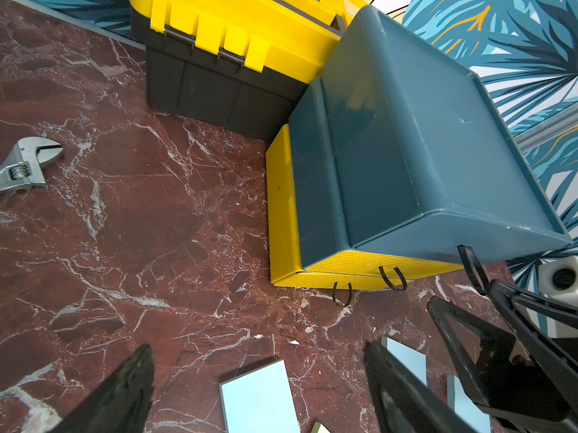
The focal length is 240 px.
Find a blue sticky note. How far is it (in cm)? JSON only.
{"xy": [256, 394], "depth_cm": 26.2}
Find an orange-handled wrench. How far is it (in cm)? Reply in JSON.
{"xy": [34, 152], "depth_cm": 26.0}
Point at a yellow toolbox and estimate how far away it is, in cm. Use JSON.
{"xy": [352, 266], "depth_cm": 24.7}
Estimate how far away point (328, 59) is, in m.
0.278
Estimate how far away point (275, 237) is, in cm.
31.4
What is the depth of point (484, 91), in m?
0.272
